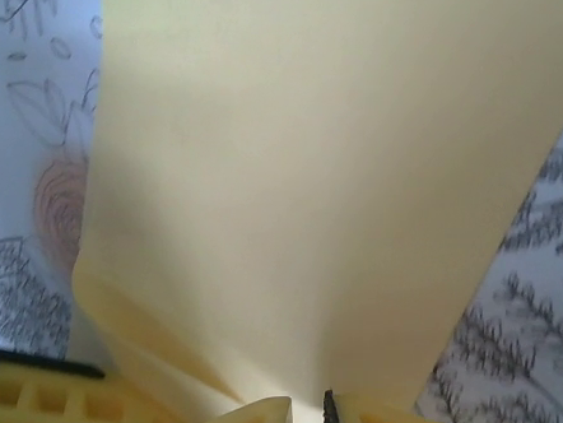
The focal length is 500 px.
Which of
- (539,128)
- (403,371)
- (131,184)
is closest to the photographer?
(539,128)

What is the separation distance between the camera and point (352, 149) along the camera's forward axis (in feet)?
0.29

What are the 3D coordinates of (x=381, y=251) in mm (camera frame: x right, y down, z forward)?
(18, 7, 89)

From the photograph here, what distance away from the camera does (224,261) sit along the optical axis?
0.363 feet

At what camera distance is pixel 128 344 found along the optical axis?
0.440 feet

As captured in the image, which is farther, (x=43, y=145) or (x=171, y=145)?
(x=43, y=145)

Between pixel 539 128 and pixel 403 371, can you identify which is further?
pixel 403 371

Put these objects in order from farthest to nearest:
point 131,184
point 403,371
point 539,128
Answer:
point 131,184
point 403,371
point 539,128

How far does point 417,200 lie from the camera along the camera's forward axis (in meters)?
0.08

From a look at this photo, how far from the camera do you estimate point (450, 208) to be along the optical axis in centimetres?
8.1

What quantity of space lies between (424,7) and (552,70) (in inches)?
0.84

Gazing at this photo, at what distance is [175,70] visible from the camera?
107 millimetres

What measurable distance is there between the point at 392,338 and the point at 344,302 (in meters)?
0.01

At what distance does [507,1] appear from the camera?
70mm

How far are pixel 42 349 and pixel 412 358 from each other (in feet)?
0.42

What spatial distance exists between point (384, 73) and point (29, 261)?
0.13m

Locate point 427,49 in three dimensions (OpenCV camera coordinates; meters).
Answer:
(0.023, -0.025, 0.078)

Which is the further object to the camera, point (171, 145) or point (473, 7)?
point (171, 145)

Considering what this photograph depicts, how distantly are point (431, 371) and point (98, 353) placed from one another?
0.10 metres

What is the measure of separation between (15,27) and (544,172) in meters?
0.13

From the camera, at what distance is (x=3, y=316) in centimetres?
17.4

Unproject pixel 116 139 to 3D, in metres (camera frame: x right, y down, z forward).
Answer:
(-0.039, -0.017, 0.121)

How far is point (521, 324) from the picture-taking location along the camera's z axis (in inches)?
3.09
